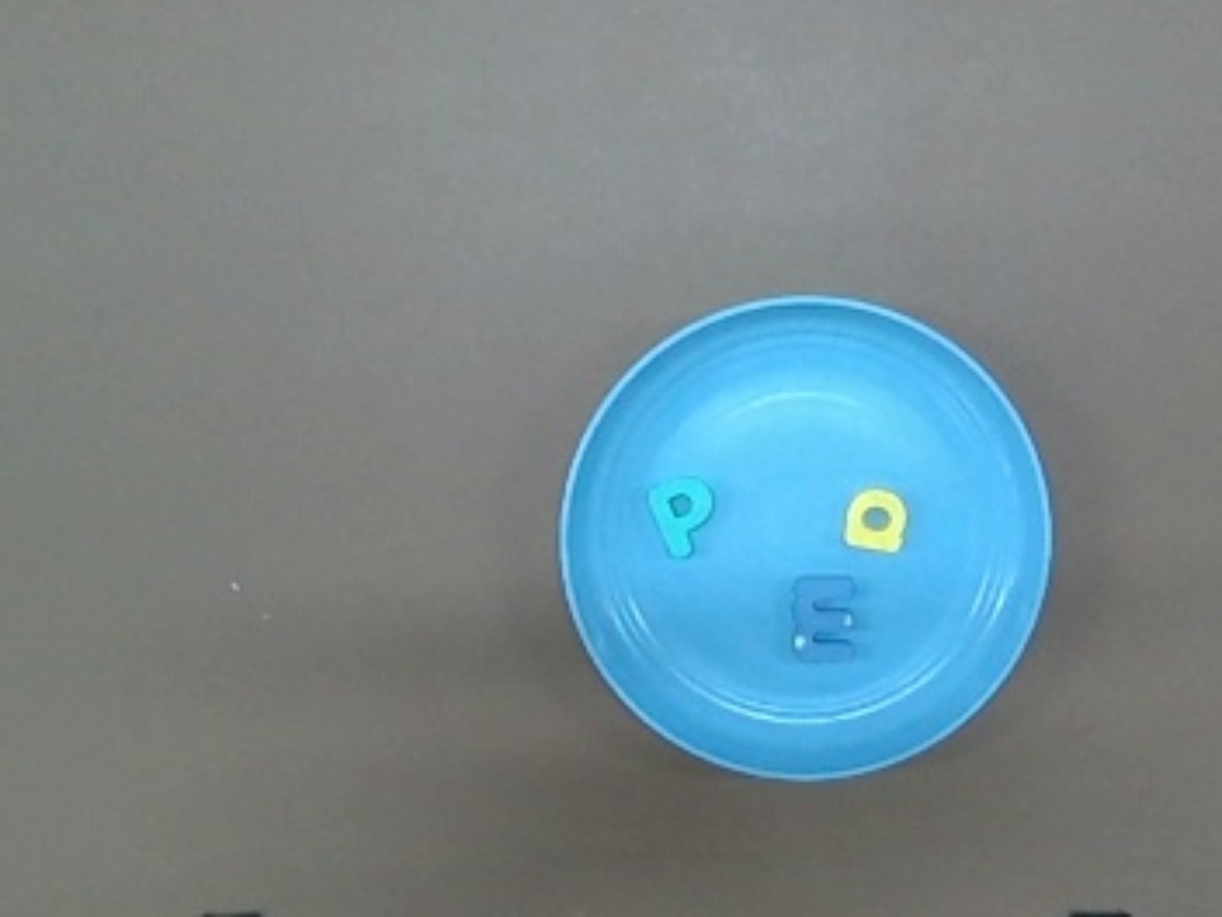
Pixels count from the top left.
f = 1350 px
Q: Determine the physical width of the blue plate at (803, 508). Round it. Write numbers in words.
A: twenty centimetres
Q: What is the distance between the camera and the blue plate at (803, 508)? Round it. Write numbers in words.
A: fifty-six centimetres
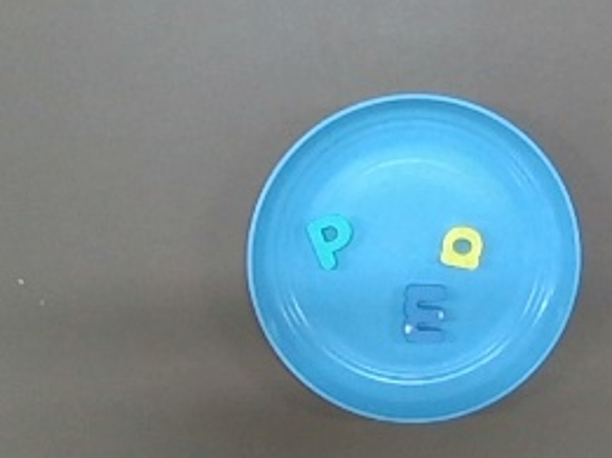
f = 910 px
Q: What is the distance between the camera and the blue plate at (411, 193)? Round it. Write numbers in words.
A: fifty-five centimetres
